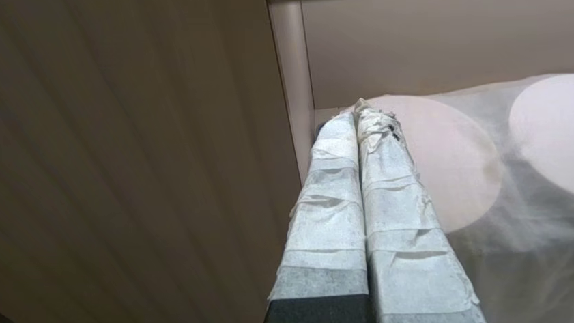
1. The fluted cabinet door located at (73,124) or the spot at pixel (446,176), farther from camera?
The spot at pixel (446,176).
